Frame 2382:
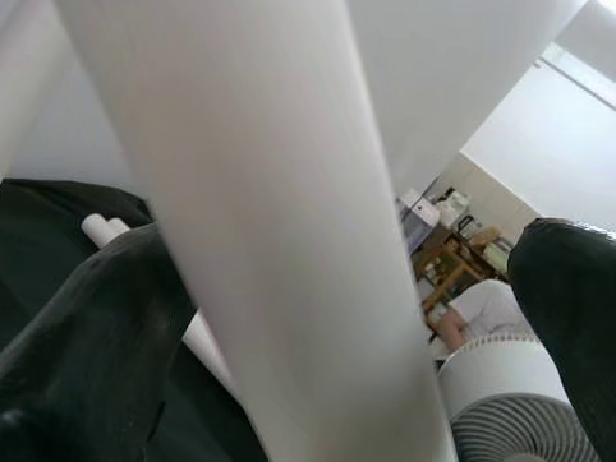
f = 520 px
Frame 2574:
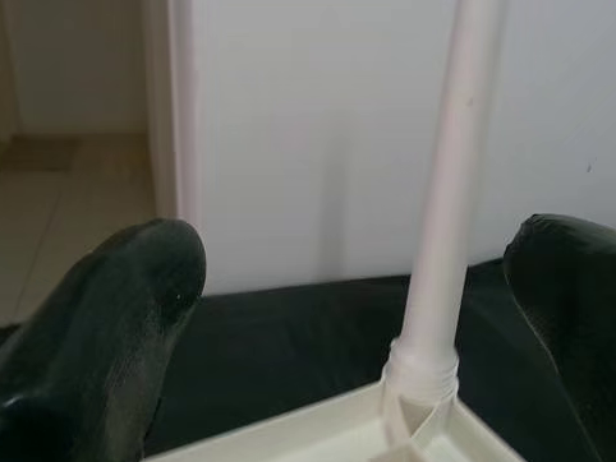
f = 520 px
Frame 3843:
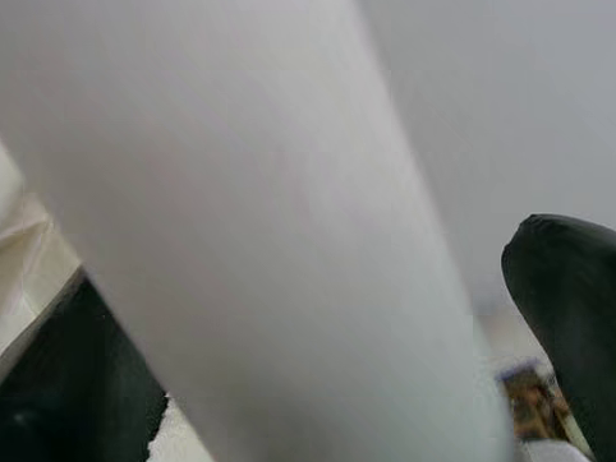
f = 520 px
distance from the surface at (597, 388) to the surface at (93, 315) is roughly 6.6 cm
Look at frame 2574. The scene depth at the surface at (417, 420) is 36.0 cm.
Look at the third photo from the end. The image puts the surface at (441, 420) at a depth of 8.9 cm.
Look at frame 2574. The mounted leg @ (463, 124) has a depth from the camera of 28.1 cm.
